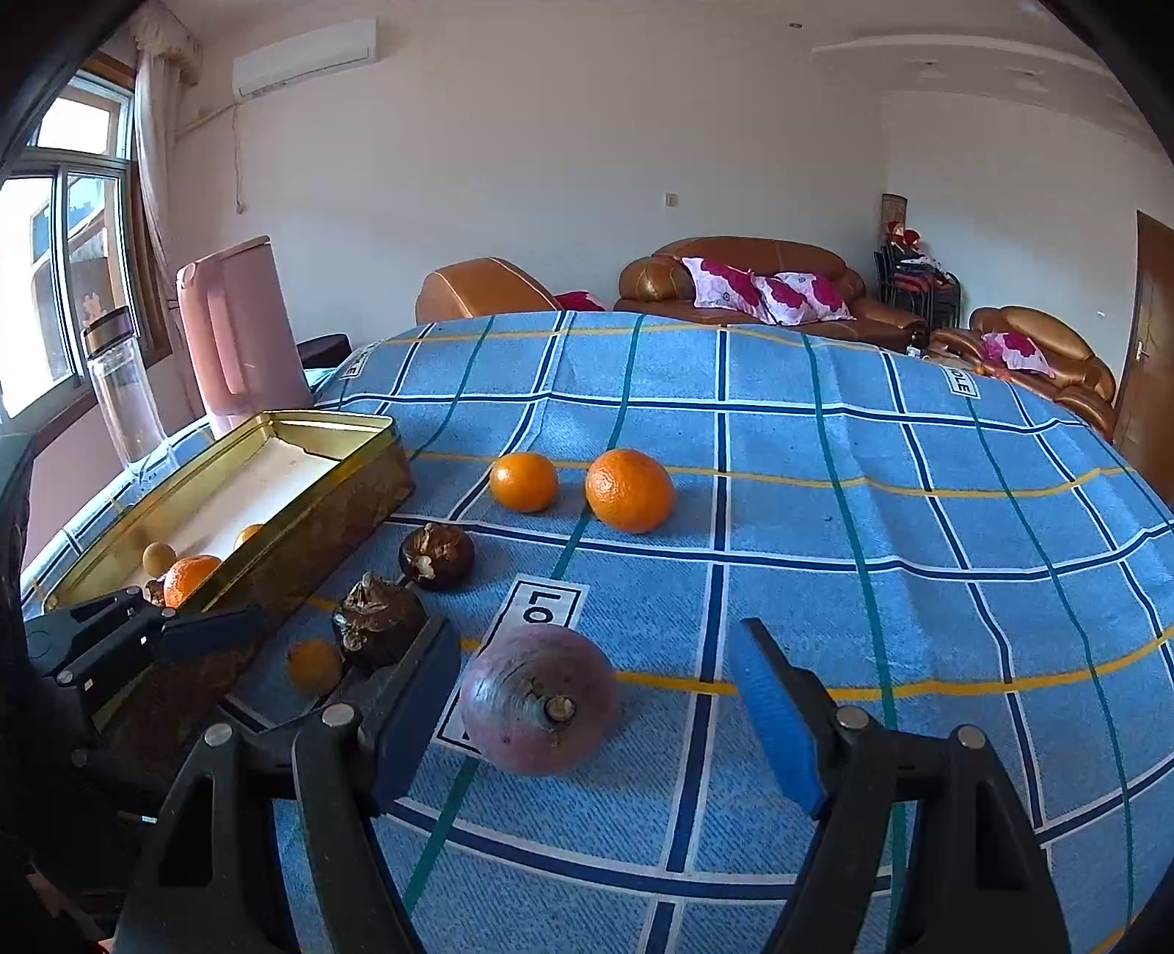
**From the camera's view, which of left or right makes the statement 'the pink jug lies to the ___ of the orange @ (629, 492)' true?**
left

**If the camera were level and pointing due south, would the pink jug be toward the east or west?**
east

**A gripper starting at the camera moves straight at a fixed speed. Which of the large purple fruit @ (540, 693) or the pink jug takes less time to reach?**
the large purple fruit

